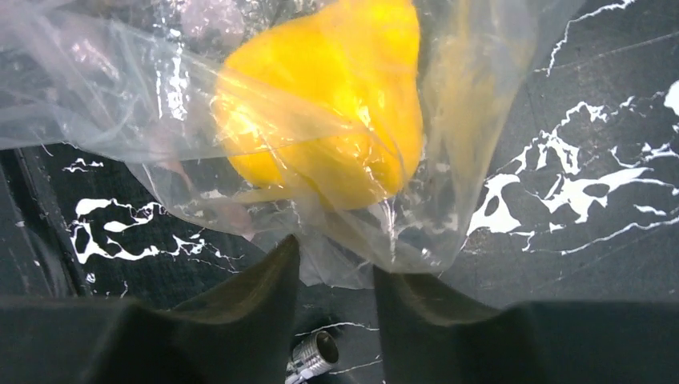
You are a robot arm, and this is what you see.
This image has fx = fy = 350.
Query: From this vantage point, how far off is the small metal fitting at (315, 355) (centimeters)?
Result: ~17.4 centimeters
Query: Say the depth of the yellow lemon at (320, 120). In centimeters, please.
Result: ~10.6 centimeters
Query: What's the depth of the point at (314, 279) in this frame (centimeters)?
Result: ~18.2 centimeters
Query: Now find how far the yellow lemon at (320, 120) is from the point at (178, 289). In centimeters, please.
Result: ~15.3 centimeters
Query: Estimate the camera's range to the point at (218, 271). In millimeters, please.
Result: ~195 millimeters
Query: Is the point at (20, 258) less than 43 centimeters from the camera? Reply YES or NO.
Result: YES
